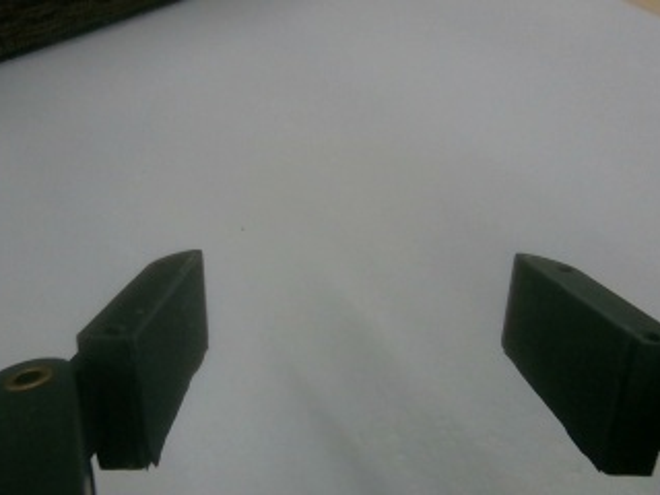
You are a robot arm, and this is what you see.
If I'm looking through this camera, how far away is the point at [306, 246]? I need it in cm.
22.8 centimetres
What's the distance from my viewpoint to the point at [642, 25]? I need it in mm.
347 millimetres
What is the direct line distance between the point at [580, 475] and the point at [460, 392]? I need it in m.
0.051 metres
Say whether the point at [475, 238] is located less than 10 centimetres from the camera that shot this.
no
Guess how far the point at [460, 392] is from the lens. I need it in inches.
7.4 inches
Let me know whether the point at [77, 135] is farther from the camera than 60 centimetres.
no
